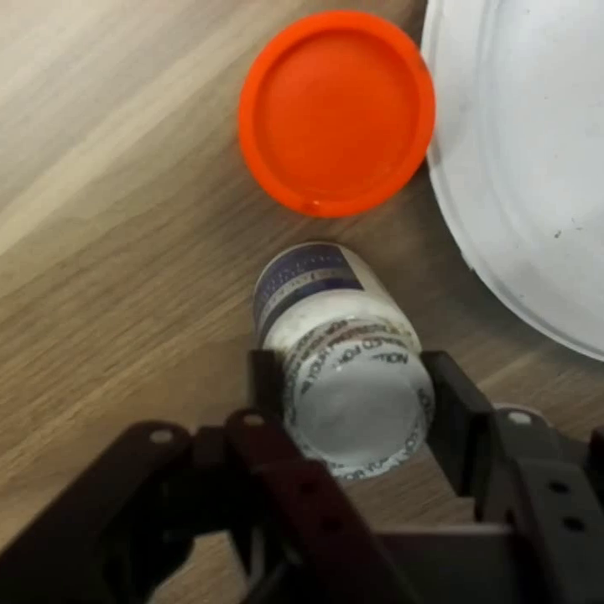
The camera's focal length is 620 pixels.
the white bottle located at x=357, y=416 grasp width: 3.7 centimetres
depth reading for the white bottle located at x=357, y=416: 15.2 centimetres
